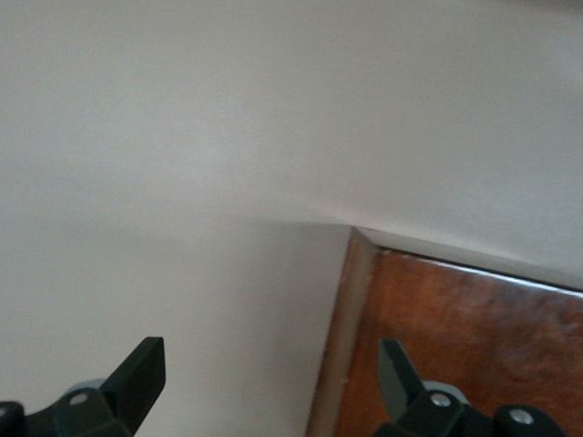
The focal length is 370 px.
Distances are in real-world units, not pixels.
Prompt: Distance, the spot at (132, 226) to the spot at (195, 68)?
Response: about 242 millimetres

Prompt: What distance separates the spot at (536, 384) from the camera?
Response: about 285 millimetres

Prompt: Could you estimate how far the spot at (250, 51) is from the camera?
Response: about 498 millimetres

